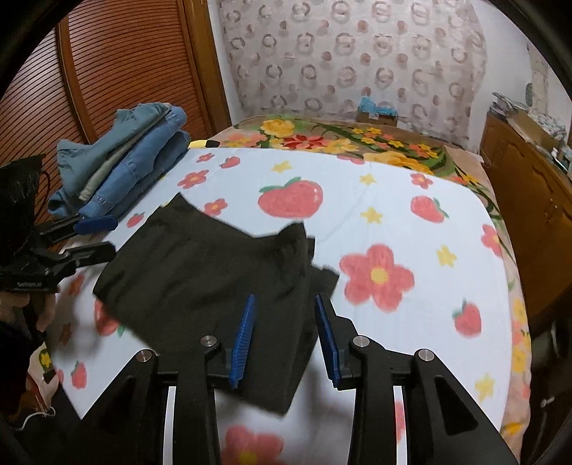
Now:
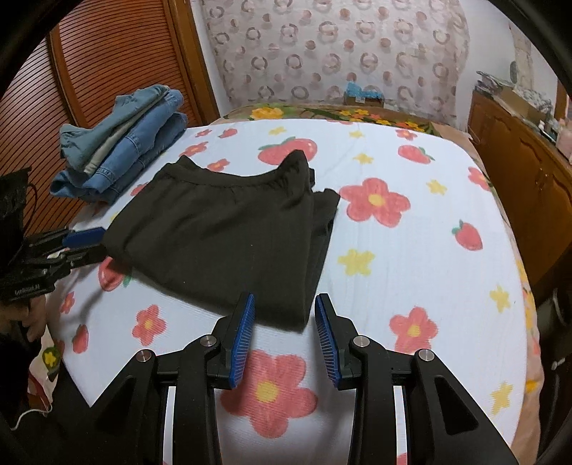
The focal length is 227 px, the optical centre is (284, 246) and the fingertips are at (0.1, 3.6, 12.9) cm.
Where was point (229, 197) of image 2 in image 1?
[221, 264]
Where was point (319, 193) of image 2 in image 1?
[317, 272]
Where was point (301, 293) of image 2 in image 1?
[283, 395]
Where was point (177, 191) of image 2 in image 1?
[169, 243]
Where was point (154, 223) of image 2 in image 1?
[145, 279]
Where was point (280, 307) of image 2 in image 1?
[264, 400]
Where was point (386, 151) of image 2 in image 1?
[398, 206]
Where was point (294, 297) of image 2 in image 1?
[276, 395]
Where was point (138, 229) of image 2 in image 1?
[129, 282]
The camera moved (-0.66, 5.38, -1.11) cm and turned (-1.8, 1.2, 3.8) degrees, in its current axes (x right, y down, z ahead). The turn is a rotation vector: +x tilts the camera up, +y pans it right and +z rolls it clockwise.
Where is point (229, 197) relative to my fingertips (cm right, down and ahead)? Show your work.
In image 1: (221, 264)
Lens distortion: small
Without the rotation = (221, 264) rotated by (1.8, -1.2, -3.8) degrees = (217, 261)
Shift in y = 261 − 197 = 64 px
Pixels from centre = 261 − 246 = 15 px
Depth = (focal length × move down − pixels from centre × move ahead) ÷ shift = (227 × 5.38 − 15 × (-1.11)) ÷ 64 = (1221.26 − (-16.65)) ÷ 64 = 1237.91 ÷ 64 = 19.3 cm
Right of the camera ≈ -4.9 cm
Down from the camera ≈ -4.3 cm
Offset = (right, down, depth) − fingertips = (-4.9, -4.3, 19.3) − (0.1, 3.6, 12.9) = (-5.0, -7.9, 6.4) cm
Between the fingers? no
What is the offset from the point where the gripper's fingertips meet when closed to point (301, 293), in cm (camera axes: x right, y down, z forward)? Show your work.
In image 1: (283, 395)
Lens distortion: too large to triangulate
Depth by eye ≈ 13.3 cm
Right of the camera = (x − centre x) × depth ÷ focal length = (301 − 284) × 13.3 ÷ 227 = 1.0 cm
Down from the camera = (y − centre y) × depth ÷ focal length = (293 − 246) × 13.3 ÷ 227 = 2.8 cm
Offset = (right, down, depth) − fingertips = (1.0, 2.8, 13.3) − (0.1, 3.6, 12.9) = (0.9, -0.8, 0.4) cm
Between the fingers? maybe
